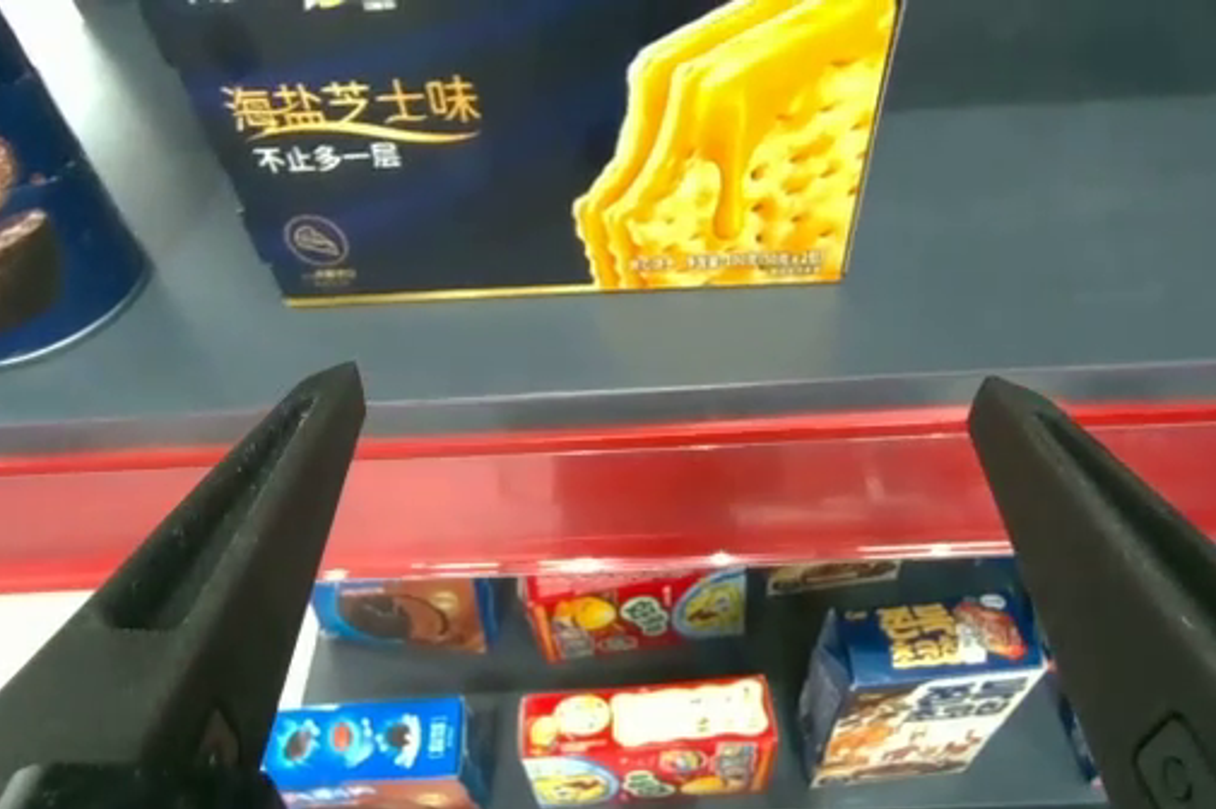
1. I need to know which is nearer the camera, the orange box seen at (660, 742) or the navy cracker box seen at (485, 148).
The navy cracker box.
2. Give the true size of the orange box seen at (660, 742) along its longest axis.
Roughly 0.147m.
